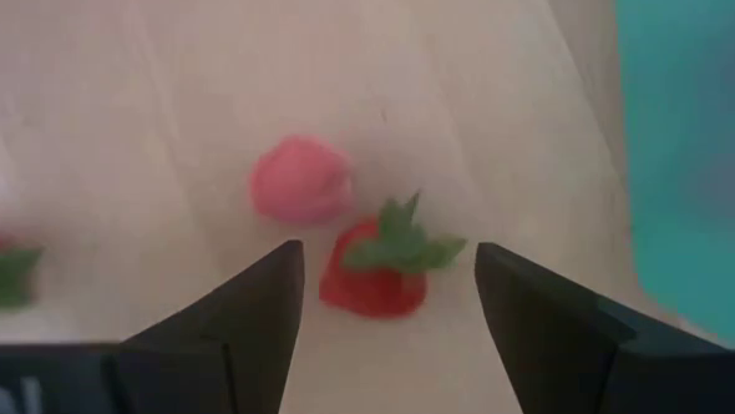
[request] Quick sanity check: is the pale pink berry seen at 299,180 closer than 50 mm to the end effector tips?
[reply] yep
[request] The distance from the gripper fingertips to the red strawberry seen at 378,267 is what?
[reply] Roughly 18 mm.
